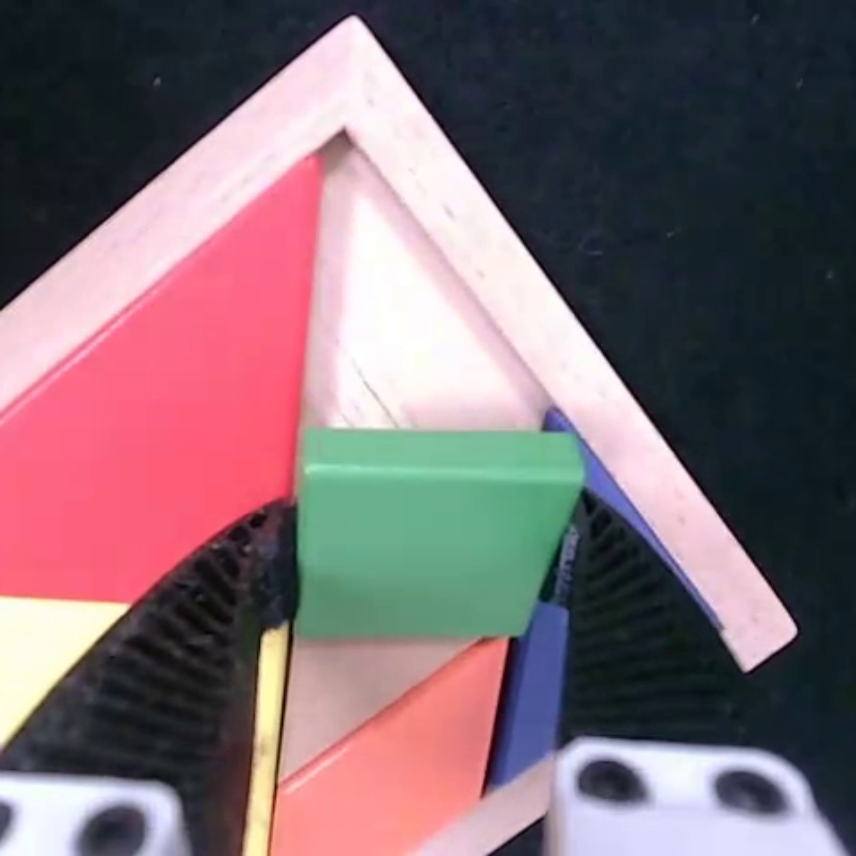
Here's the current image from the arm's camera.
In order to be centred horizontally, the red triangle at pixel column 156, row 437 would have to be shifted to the right.
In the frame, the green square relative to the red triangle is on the right.
